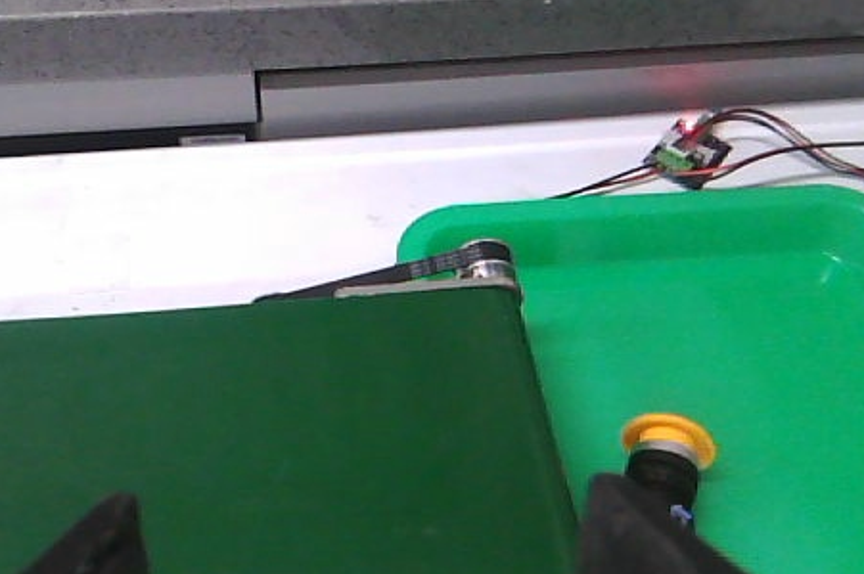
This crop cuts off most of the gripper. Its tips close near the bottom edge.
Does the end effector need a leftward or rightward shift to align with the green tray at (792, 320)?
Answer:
right
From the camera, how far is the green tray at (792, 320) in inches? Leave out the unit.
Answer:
18.6
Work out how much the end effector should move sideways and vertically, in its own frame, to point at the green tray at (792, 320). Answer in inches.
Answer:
right 8.4, down 4.1
